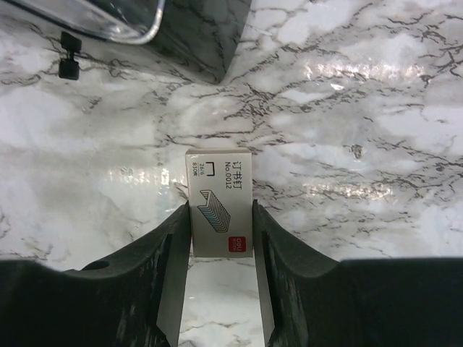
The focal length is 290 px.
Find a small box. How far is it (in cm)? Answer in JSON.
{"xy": [219, 173], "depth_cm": 13.2}
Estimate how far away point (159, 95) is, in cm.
13.8
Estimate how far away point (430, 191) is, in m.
0.142
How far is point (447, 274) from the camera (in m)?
0.033
